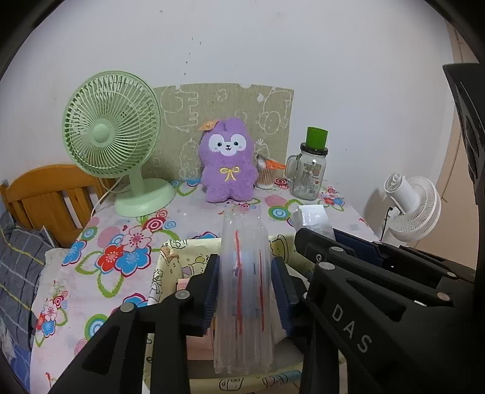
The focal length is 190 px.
> Would making a life-size cutout of the purple plush toy as large as the green lid really is require scaling it up?
no
> Shove the purple plush toy toward the green lid: does it go left or right in this picture?
right
> After mirroring the image horizontally, which of the two has the smaller x coordinate, the green fan or the green lid?
the green lid
> If the camera photo were rotated 180 degrees, which side of the purple plush toy would the green fan appear on: right or left?
right
> Compared with the green lid, is the purple plush toy the object that calls for a wider grip from the robot hand?
yes
